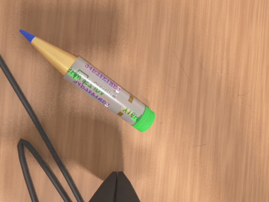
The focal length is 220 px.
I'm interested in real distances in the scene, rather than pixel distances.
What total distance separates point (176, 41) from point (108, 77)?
0.064 metres

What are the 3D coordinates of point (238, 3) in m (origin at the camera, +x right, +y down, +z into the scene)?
(0.093, -0.088, 0.195)

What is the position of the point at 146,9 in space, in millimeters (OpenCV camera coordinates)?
(9, -71, 169)

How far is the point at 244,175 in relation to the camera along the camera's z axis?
7.98 inches

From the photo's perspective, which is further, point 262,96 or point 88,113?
point 262,96

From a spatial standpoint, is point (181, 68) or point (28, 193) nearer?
point (28, 193)

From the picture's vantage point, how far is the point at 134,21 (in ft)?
0.545

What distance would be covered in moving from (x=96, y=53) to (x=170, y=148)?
0.095 m

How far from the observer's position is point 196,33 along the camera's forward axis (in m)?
0.183

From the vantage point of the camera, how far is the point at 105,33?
0.524 ft

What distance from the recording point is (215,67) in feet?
0.621

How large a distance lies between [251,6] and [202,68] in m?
0.079

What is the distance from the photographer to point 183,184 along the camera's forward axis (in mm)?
183

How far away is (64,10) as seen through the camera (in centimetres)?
15.1

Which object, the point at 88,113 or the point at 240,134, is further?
the point at 240,134

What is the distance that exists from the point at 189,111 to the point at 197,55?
0.048 metres

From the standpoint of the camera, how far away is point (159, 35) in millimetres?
173
